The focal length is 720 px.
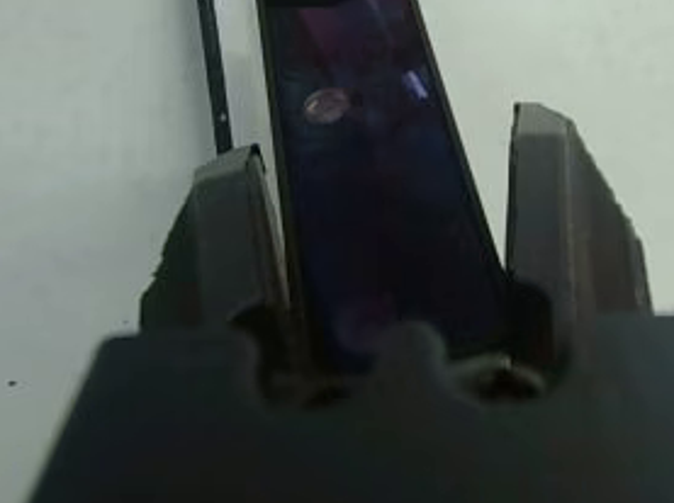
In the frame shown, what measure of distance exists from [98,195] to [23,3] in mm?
53

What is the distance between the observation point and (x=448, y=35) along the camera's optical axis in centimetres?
18.6

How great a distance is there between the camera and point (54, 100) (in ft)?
0.596

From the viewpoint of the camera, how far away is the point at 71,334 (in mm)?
175

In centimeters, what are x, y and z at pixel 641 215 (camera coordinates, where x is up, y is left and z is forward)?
(0.9, -7.9, 18.1)

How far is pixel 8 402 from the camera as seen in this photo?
6.82 inches

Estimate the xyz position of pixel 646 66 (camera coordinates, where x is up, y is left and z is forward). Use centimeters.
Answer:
(5.0, -8.5, 18.6)

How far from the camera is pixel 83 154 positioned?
18.0cm

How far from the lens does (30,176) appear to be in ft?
0.588

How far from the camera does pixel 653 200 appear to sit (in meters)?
0.181

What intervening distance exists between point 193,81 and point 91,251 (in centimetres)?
4.7

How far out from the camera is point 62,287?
17.6cm

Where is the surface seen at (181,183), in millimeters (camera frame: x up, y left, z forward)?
(17, 37, 180)

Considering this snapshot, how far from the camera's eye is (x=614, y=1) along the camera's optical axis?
188 mm
